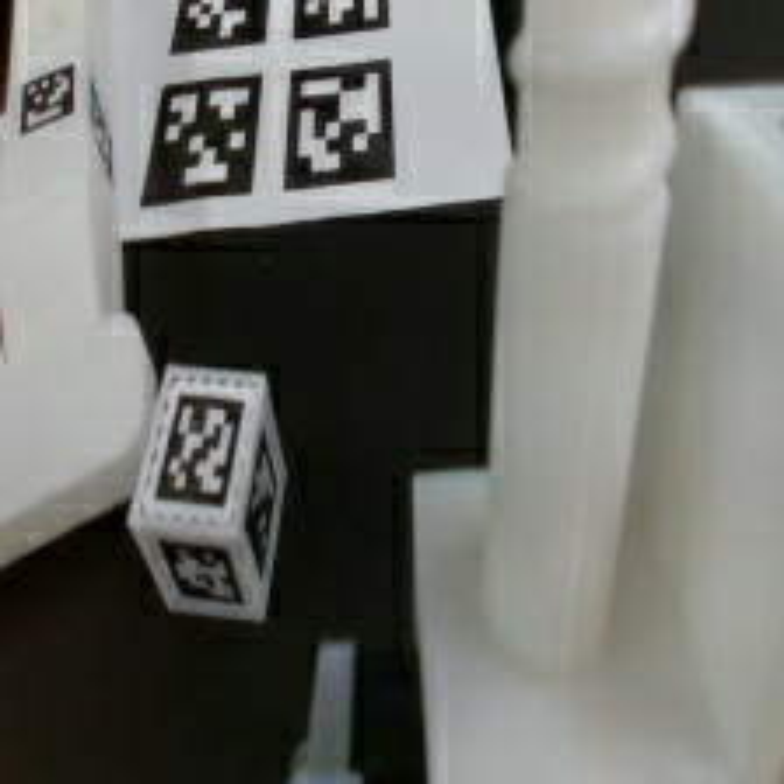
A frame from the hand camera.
Q: If this photo were cut into a left photo and a right photo, which one, left or right, would the white block at column 208, row 502 mostly fit into?
A: right B: left
A: B
Q: Pulling the white block at column 208, row 502 to centre it in the picture: is the trailing edge its left or right side?
A: right B: left
A: B
